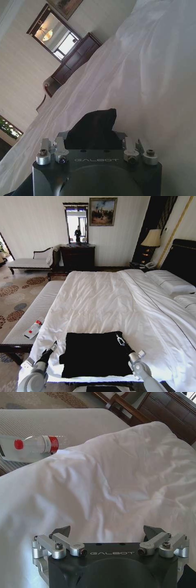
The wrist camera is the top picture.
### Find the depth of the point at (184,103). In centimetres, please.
15.3 cm

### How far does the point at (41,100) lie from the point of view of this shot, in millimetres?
3962 mm

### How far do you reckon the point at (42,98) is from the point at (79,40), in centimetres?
170.0 cm

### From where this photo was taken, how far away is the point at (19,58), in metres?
3.555 m

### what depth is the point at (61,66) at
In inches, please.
123.4 in

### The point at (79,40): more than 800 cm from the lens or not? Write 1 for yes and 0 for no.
0

